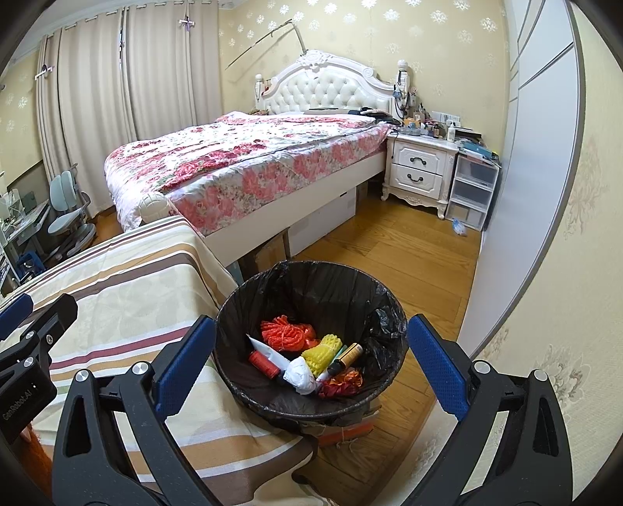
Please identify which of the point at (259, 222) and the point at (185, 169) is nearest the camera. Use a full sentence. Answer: Looking at the point at (259, 222) and the point at (185, 169), what sits nearer the lens is the point at (185, 169).
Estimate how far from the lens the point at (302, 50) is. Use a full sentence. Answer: Measured from the camera, the point at (302, 50) is 1889 millimeters away.
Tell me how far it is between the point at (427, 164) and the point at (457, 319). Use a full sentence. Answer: The distance separating the point at (427, 164) and the point at (457, 319) is roughly 1084 millimeters.
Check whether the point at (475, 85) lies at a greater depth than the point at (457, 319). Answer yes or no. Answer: Yes.
